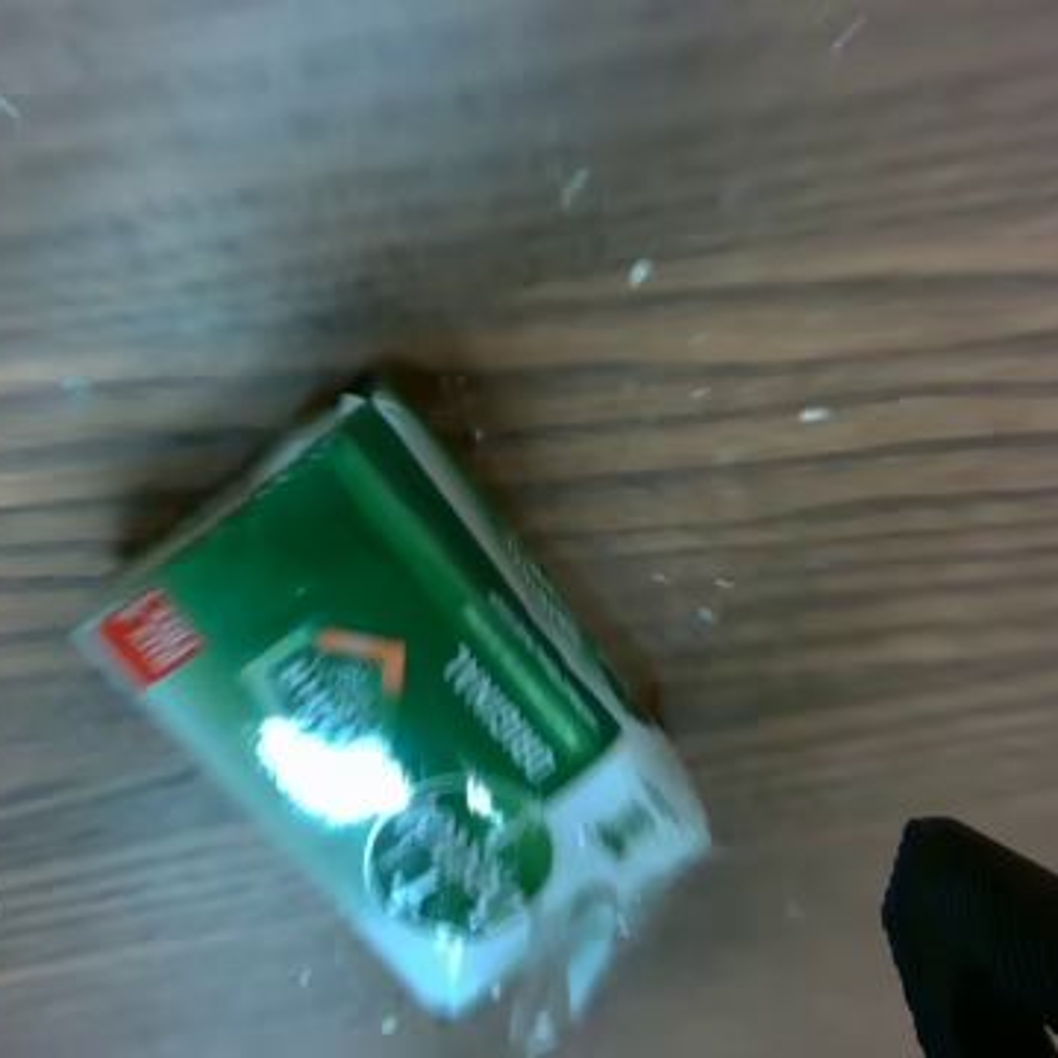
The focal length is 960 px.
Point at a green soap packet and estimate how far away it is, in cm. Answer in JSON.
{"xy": [342, 636], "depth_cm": 12.8}
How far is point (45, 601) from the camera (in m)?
0.153
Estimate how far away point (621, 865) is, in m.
0.142
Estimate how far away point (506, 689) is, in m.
0.132
